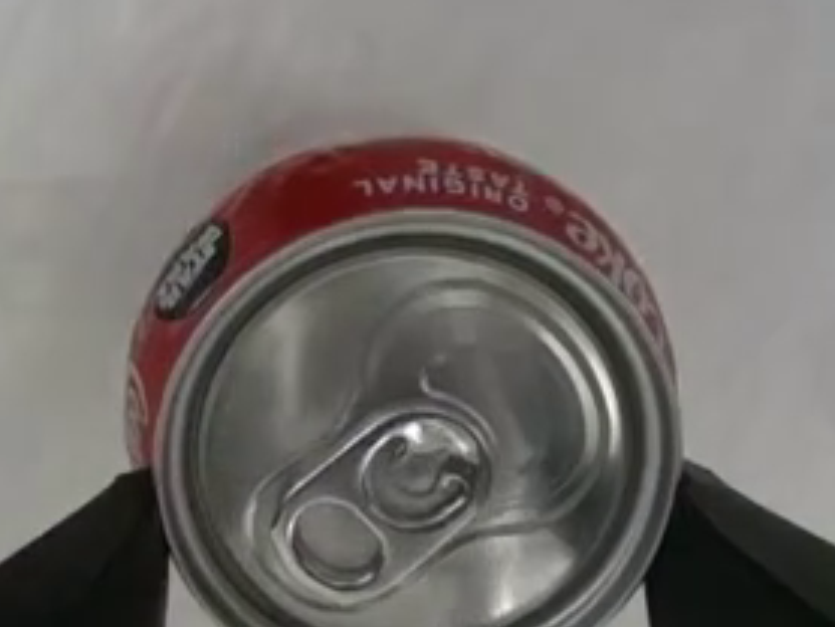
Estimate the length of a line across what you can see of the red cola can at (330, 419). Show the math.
Actual size ≈ 5.4 cm
Opposite edges: (128, 419), (676, 419)
Size in the image = 676 − 128 = 548 px
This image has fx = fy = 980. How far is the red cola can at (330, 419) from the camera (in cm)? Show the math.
Depth = focal length × actual size ÷ size in the image = 980 × 5.4 ÷ 548 = 9.7 cm
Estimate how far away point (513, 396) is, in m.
0.09
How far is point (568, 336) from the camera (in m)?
0.09
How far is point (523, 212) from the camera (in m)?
0.09
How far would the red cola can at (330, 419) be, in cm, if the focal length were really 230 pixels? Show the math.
Depth = focal length × actual size ÷ size in the image = 230 × 5.4 ÷ 548 = 2.3 cm
